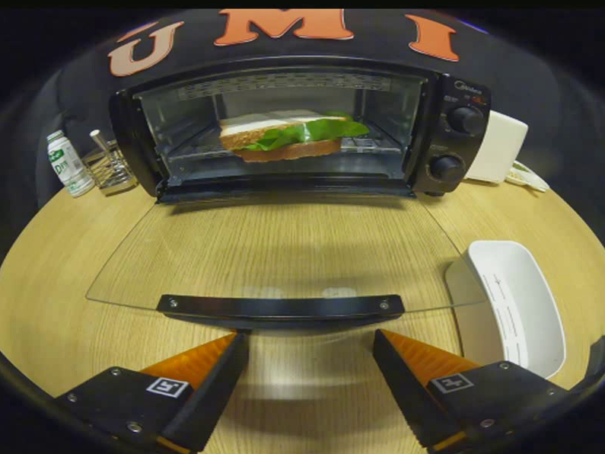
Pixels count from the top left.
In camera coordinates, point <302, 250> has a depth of 22 centimetres.
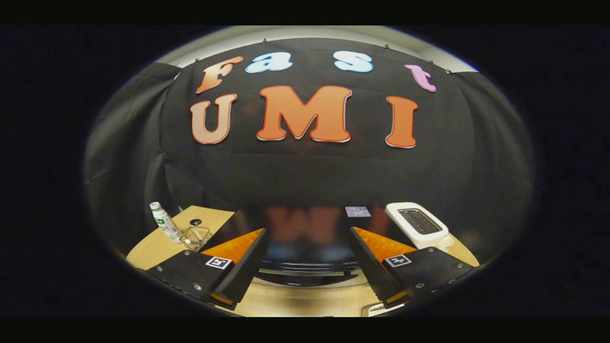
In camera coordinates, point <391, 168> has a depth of 62 centimetres.
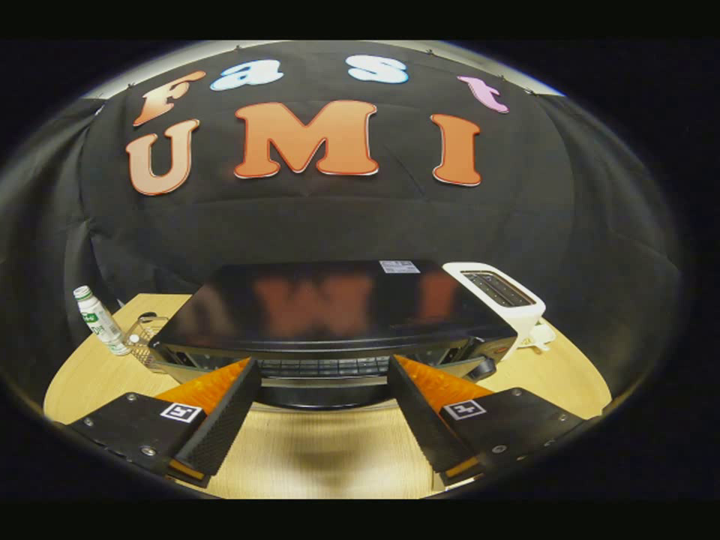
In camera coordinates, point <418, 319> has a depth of 25 centimetres.
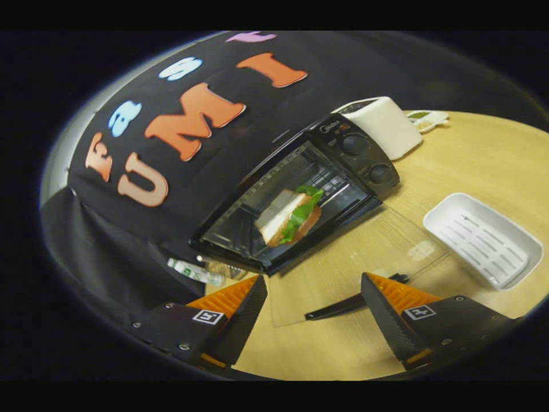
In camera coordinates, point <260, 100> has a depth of 61 centimetres.
